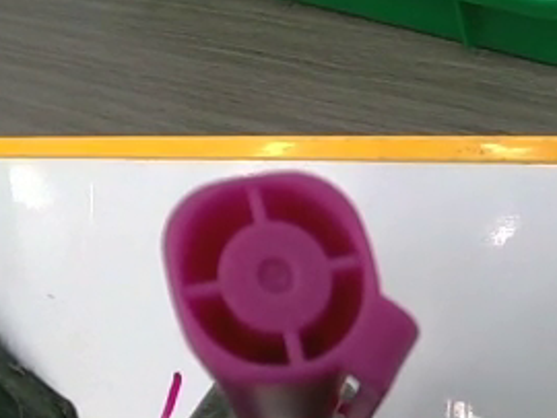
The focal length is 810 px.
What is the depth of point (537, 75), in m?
0.39
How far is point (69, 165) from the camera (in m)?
0.22
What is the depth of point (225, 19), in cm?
48.4
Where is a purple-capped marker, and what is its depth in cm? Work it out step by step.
Location: (283, 311)
Edges: (198, 356), (375, 263)
Span in the image = sqrt((375 - 198)^2 + (356 - 263)^2) = 200 px
Real span ≈ 1.4 cm
Distance from the camera = focal length * real span / span in the image = 810 * 1.4 / 200 = 5.7 cm
